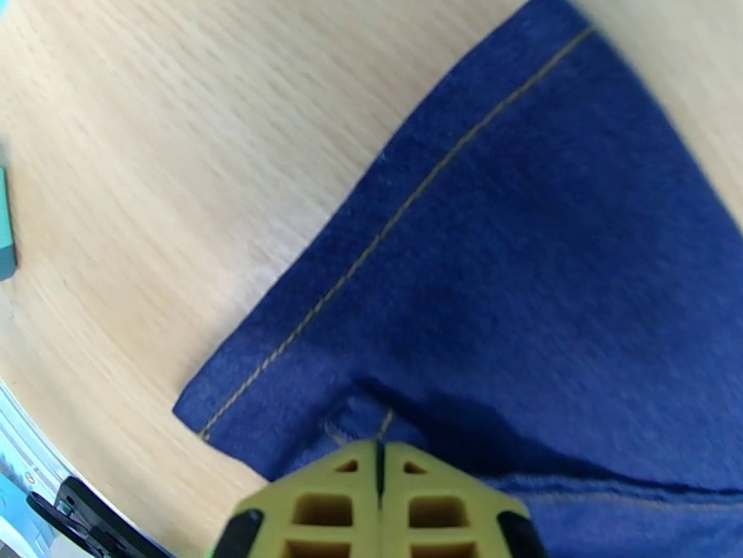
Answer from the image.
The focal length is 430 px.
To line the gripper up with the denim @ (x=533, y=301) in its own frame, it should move 1.3 inches to the right and 1.1 inches up.
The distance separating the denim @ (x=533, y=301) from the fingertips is 2.0 inches.
